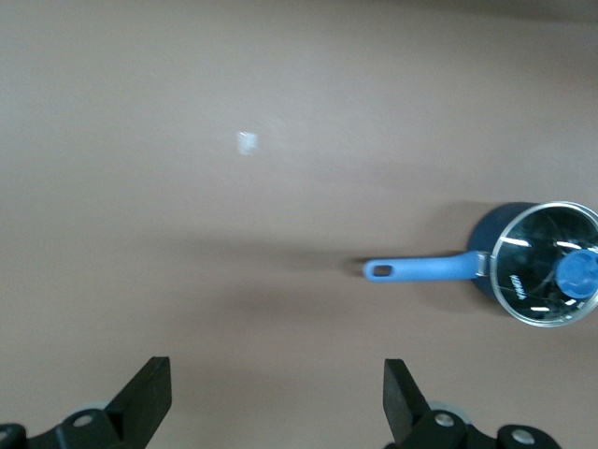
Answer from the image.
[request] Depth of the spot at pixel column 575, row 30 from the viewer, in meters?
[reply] About 0.519 m
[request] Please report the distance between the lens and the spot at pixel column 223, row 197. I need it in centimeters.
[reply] About 53.1 cm
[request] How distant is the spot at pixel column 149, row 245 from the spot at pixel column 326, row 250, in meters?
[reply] About 0.264 m
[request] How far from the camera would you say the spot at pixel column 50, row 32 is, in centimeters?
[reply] About 49.0 cm
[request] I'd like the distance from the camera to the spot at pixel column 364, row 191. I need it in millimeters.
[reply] About 538 mm
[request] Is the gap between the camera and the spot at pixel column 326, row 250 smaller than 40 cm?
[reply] No
